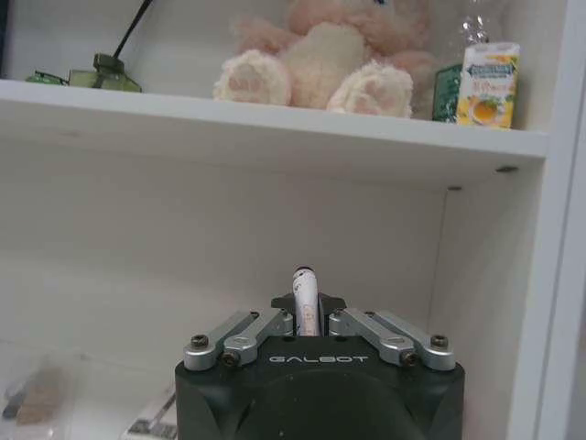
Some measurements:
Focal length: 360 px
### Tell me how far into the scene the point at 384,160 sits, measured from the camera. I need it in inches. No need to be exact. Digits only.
14

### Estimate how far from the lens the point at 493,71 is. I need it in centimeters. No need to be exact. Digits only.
29

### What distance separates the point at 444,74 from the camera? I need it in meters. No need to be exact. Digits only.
0.36

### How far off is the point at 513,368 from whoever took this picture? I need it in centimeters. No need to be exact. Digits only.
26

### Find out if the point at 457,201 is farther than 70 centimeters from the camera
No

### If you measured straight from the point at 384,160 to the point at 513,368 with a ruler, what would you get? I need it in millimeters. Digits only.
202

